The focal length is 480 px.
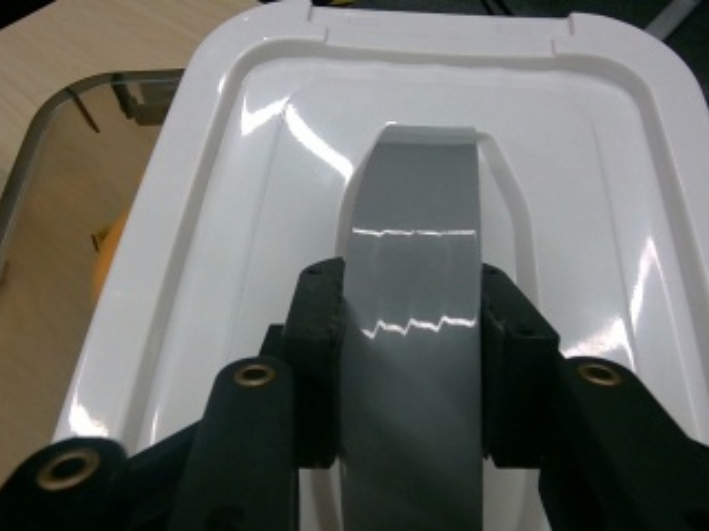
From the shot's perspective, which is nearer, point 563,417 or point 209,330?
point 563,417

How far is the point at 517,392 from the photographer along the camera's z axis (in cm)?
7.5

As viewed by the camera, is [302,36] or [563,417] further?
[302,36]

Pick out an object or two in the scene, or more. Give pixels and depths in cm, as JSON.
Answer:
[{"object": "white lid", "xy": [220, 222], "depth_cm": 13.5}]

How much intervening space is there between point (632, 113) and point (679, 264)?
0.196ft

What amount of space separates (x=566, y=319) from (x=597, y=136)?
68 millimetres

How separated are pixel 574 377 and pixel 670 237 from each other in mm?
84

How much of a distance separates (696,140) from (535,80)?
5.3cm

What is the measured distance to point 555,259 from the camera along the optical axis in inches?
5.06

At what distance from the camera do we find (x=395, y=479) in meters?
0.080

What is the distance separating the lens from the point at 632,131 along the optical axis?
0.152 metres

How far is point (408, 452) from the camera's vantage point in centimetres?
8.0

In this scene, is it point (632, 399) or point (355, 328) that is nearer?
point (632, 399)

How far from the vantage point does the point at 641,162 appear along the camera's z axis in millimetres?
145

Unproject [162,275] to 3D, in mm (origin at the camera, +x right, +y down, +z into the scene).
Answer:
(-47, 2, 118)

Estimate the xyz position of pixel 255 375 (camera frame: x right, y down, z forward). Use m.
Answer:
(-0.015, 0.016, 0.071)

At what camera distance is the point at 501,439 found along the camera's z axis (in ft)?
0.253

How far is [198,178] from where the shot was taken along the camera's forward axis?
5.49 inches
